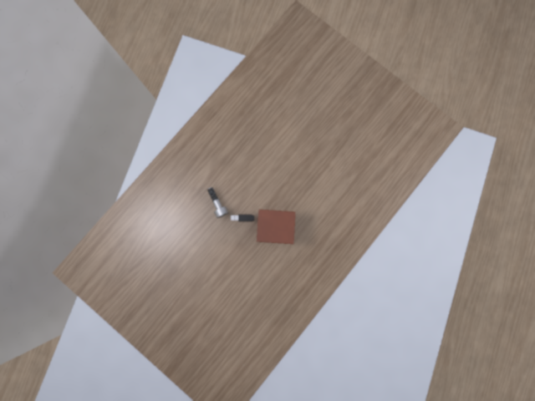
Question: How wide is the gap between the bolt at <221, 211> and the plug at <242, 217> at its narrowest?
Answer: About 0.006 m.

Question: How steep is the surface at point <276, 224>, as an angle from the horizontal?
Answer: About 0 degrees.

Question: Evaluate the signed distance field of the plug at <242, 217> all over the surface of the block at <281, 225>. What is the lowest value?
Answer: About 0.008 m.

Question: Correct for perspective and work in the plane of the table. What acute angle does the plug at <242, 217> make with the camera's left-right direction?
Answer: About 1 degree.

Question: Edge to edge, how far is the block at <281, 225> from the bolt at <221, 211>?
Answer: About 0.051 m.

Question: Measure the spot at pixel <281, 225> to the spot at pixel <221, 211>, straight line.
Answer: About 0.107 m.

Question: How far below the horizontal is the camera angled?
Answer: About 84 degrees.

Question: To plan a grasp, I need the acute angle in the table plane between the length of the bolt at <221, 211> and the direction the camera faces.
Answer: About 27 degrees.

